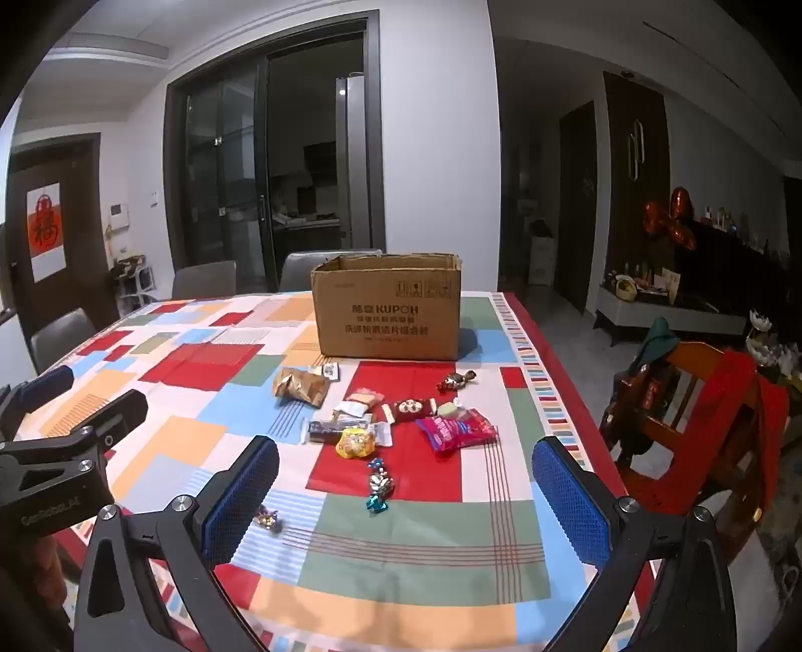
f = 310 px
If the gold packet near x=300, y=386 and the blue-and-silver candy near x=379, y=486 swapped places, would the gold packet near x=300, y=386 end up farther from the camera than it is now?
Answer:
no
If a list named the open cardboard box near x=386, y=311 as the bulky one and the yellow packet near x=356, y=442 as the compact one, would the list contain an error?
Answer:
no
